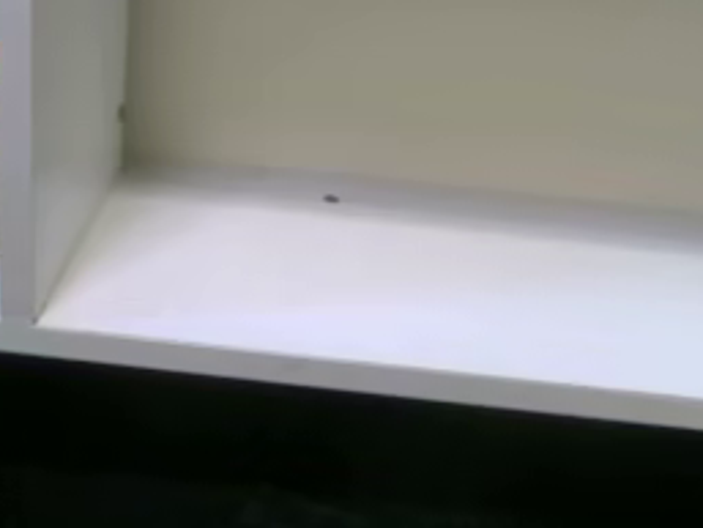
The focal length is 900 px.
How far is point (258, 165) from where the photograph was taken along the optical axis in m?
0.490

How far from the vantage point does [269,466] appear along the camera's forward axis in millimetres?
373

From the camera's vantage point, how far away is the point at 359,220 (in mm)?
444

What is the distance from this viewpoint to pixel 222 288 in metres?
0.350

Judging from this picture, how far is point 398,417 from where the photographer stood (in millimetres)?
414

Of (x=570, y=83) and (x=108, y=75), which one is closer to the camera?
(x=108, y=75)

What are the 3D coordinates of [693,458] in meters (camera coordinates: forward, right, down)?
(0.419, 0.151, 0.088)

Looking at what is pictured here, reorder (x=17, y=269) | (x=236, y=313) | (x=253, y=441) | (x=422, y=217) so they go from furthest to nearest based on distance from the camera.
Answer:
(x=422, y=217) → (x=253, y=441) → (x=236, y=313) → (x=17, y=269)

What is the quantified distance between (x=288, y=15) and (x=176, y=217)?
0.126 meters

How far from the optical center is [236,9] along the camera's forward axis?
456mm

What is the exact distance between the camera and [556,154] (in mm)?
503

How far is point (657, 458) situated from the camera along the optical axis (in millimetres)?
417

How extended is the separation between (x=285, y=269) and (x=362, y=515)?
10.5cm

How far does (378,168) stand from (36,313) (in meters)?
0.247

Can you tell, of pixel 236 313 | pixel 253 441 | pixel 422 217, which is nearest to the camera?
pixel 236 313

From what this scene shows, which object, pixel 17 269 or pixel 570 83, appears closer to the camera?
pixel 17 269

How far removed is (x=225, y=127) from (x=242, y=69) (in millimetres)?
32

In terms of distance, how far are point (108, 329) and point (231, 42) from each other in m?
0.211

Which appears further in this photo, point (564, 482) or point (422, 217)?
point (422, 217)

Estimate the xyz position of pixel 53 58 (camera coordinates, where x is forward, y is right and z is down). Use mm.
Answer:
(288, -99, -68)

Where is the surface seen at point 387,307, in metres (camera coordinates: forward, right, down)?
(0.358, 0.013, 0.018)

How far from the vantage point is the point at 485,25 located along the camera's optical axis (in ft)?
1.543

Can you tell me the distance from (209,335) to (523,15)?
255mm
